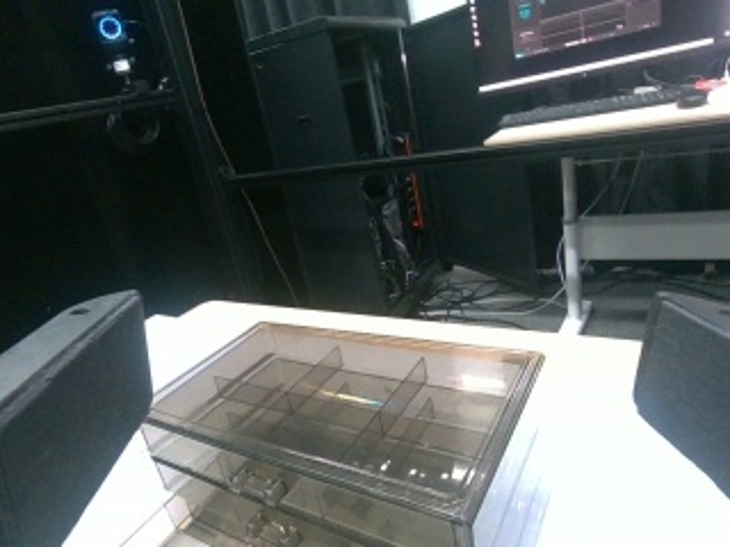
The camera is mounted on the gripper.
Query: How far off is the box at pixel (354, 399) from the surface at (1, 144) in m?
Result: 1.180
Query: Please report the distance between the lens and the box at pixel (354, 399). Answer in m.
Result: 0.345
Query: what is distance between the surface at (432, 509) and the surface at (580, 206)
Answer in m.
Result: 2.140
